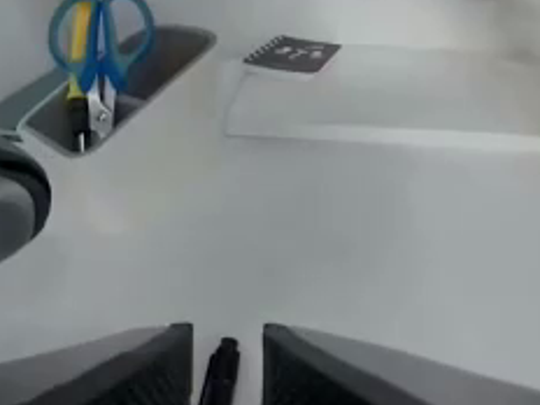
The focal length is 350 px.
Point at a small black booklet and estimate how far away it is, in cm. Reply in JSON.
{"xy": [285, 54], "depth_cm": 37.1}
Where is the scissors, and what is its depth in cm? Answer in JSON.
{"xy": [94, 64], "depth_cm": 21.8}
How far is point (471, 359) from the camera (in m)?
0.127
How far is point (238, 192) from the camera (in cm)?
23.3
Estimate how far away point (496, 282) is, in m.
0.154
